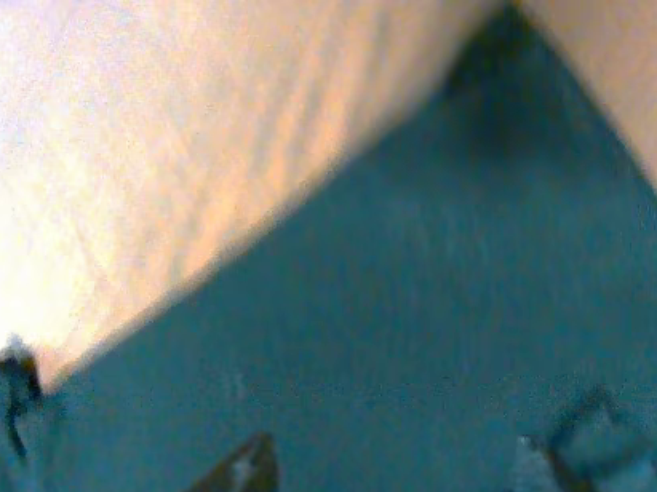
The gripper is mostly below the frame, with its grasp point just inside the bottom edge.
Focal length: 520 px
The dark fabric near 481,289 sits five inches from the gripper's fingertips.
